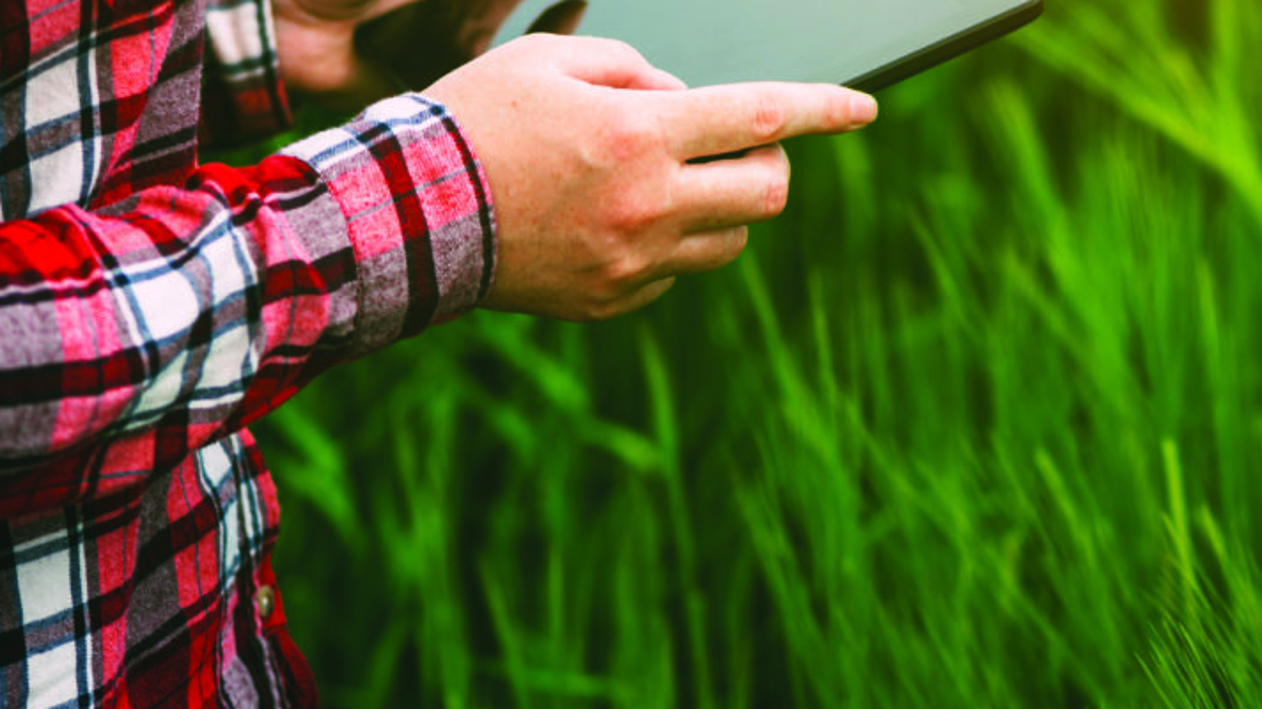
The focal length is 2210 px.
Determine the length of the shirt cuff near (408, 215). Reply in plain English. Taking its longest dimension, the shirt cuff near (408, 215) measures about 7.9 centimetres.
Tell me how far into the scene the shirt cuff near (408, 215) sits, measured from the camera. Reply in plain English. Measured from the camera, the shirt cuff near (408, 215) is 75.2 centimetres away.
